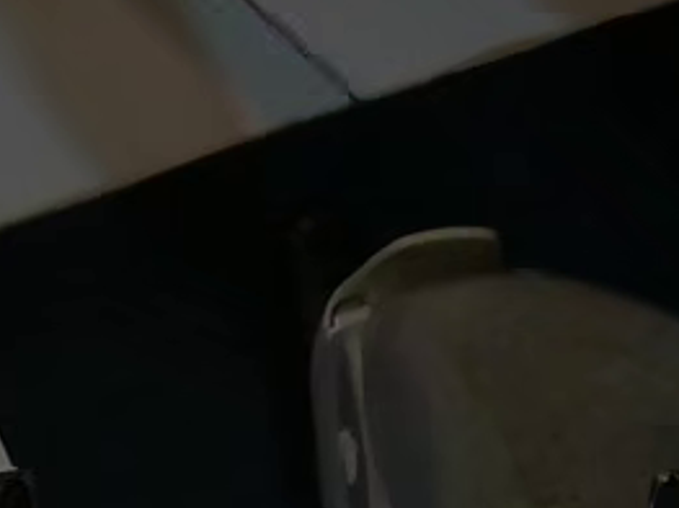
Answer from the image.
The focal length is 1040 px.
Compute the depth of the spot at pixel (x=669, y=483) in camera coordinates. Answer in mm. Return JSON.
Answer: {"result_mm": 110}
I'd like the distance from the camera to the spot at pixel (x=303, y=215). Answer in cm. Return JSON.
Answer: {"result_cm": 61.8}
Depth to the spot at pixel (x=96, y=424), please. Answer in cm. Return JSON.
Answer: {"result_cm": 61.7}
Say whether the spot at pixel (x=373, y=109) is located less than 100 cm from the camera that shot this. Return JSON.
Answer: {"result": true}
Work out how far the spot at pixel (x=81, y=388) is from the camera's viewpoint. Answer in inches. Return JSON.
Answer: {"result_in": 24.2}
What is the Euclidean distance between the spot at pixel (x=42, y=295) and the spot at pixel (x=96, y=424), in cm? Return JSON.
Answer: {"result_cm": 8.4}
